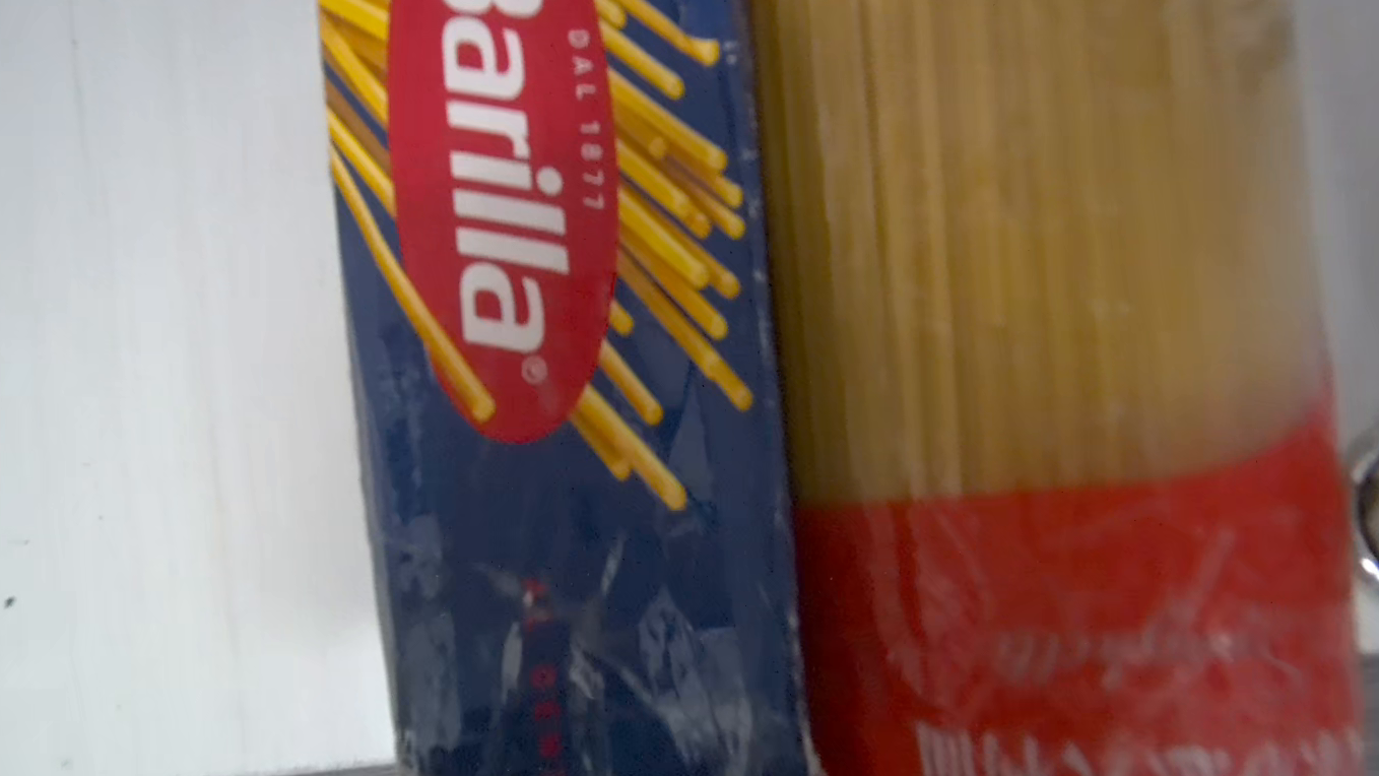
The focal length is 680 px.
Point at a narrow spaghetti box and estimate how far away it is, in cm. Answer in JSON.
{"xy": [532, 14], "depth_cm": 10.0}
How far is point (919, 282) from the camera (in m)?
0.097
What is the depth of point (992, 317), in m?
0.095
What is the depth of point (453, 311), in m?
0.098
